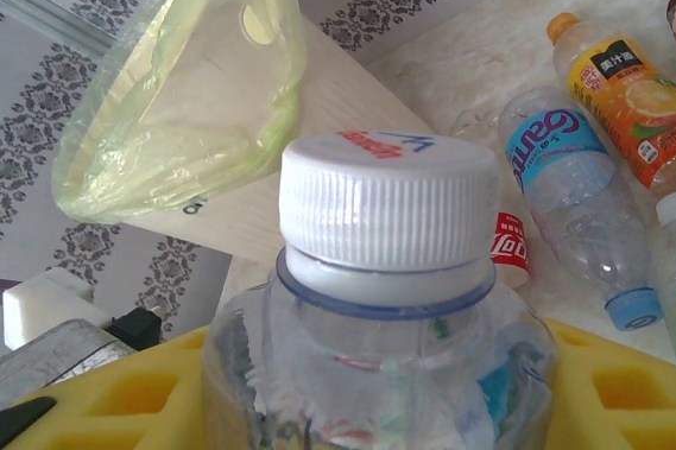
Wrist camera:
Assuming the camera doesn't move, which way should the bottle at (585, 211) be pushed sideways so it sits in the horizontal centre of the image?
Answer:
left
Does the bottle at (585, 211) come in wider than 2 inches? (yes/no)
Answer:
yes
